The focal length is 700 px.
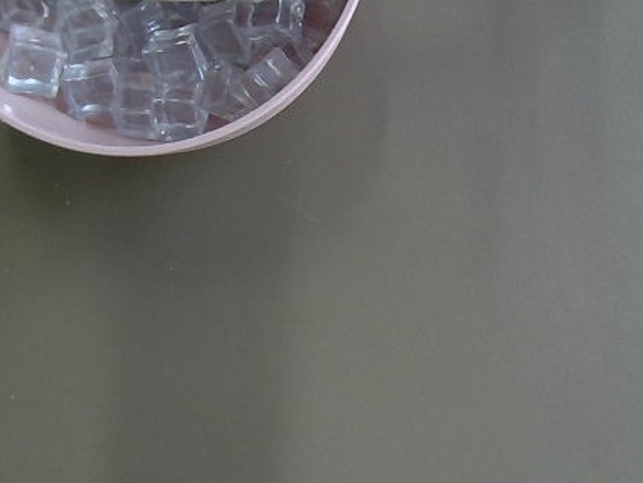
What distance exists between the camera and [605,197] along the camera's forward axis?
1.185ft

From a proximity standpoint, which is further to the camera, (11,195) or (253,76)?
(11,195)

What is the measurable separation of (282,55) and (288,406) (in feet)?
0.587

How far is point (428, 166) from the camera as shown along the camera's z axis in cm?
37.2

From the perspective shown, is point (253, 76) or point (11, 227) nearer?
point (253, 76)

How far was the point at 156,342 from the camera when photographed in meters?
0.382

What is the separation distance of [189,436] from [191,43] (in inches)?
7.90

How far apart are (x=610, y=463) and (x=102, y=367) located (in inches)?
10.71

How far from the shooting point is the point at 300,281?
37.6 cm

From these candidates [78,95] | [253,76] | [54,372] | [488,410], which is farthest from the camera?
[54,372]

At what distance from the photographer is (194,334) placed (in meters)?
0.380

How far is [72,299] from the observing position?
0.388 m

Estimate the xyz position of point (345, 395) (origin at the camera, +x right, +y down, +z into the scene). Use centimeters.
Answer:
(1.3, 8.1, 37.1)

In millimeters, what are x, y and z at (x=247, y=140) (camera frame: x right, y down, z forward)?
(-39, -54, 383)

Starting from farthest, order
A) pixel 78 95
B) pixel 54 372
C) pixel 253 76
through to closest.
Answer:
pixel 54 372
pixel 78 95
pixel 253 76

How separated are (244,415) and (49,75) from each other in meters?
0.193

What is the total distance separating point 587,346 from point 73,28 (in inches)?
11.64

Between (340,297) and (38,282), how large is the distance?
16.3cm

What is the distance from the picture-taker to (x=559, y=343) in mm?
360

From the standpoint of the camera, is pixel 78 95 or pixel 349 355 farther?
pixel 349 355

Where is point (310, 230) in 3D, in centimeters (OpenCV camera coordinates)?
(-0.6, -0.6, 37.7)

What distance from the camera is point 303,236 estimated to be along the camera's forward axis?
0.377 metres

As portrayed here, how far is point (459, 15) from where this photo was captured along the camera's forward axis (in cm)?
37.3
